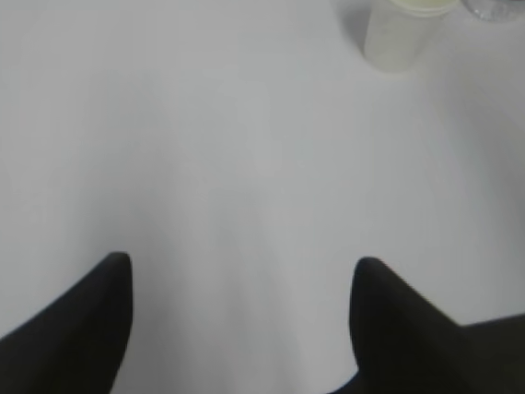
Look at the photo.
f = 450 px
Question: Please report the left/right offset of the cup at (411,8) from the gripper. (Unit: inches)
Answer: Right: 5.4 inches.

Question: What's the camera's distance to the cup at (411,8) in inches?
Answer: 14.8 inches.

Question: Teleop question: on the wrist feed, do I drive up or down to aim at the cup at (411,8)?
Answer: Up.

